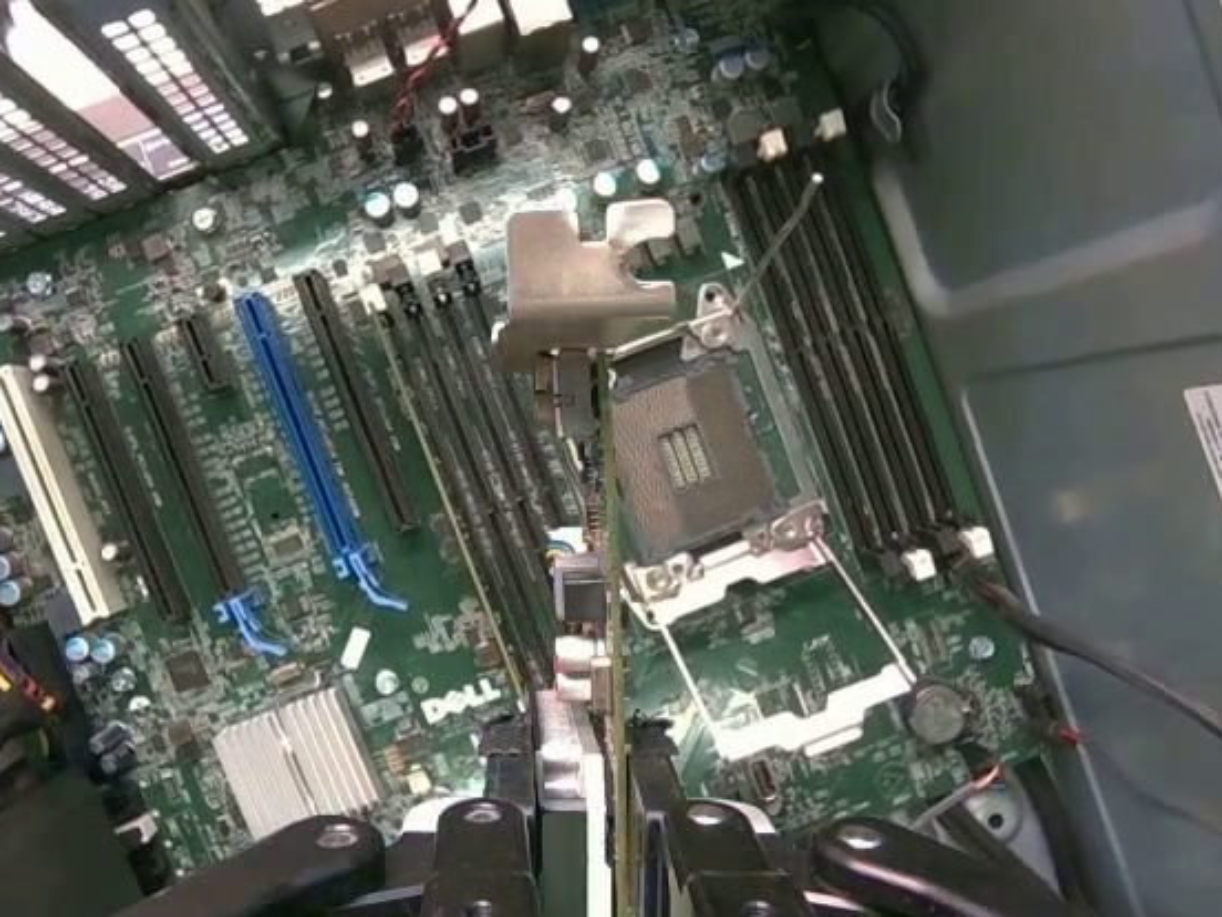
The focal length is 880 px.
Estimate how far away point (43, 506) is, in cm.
27.3
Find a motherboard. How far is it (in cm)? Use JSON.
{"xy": [257, 466], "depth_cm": 28.9}
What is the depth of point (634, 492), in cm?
29.1
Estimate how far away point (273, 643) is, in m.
0.291
